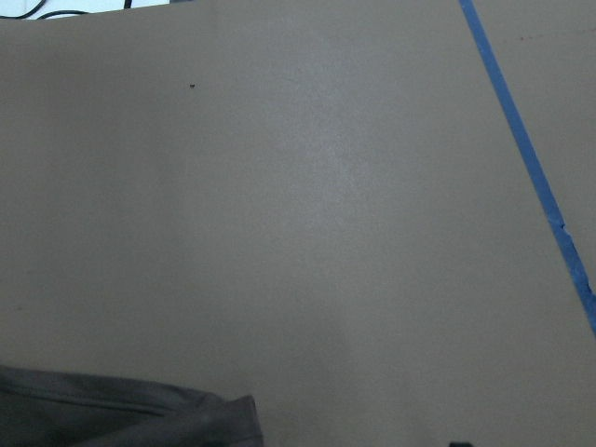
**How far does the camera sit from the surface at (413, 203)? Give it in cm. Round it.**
28 centimetres.

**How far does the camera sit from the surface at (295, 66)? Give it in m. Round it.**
0.31 metres.

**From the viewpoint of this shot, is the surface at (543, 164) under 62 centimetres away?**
Yes.

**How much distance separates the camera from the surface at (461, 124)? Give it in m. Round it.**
0.30 metres.

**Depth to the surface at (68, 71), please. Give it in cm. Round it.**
30 centimetres.

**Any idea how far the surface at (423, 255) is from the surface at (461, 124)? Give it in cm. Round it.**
10 centimetres.

